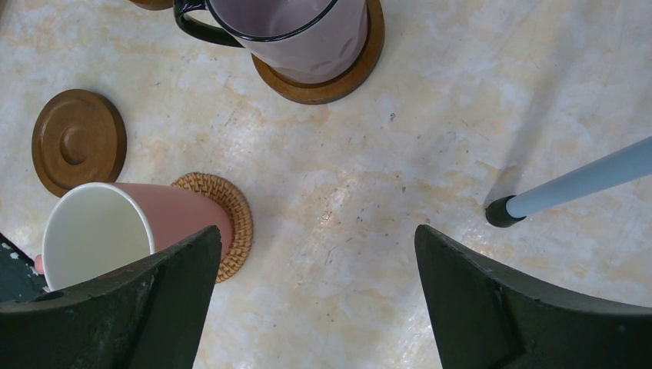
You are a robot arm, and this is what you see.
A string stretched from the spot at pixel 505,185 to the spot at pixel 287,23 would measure 0.208 m.
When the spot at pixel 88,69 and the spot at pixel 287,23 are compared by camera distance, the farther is the spot at pixel 88,69.
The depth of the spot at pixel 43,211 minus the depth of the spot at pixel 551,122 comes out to 0.117 m.
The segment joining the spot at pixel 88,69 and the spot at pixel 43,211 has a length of 0.155 m.
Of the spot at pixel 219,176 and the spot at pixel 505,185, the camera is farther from the spot at pixel 219,176.
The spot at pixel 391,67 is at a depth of 0.256 m.
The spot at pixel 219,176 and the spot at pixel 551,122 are 0.261 m apart.
